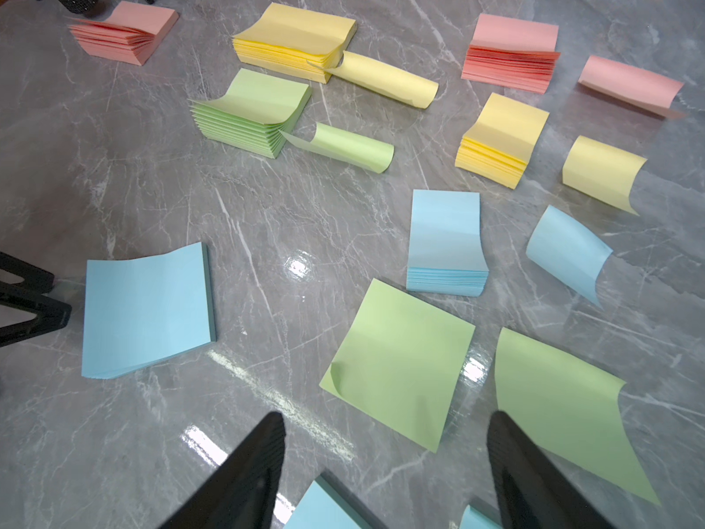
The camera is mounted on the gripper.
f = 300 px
(1) If the image were rotated 180 degrees, which side of the pink page at <629, 83> would the curled green page at <338, 144> be on, right or left?
Solution: right
(2) Shifting my gaze from the pink page at <629, 83> to the curled green page at <338, 144> in this shot, do my eyes move right or left?
Solution: left
